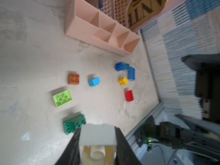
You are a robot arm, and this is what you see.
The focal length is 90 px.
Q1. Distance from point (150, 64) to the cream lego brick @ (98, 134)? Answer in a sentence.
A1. From the cream lego brick @ (98, 134) to point (150, 64) it is 756 millimeters.

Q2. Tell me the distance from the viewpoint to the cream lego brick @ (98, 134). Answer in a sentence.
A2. The distance between the lens and the cream lego brick @ (98, 134) is 78 millimeters.

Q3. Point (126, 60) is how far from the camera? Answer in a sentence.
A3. From where the picture was taken, point (126, 60) is about 514 millimeters away.

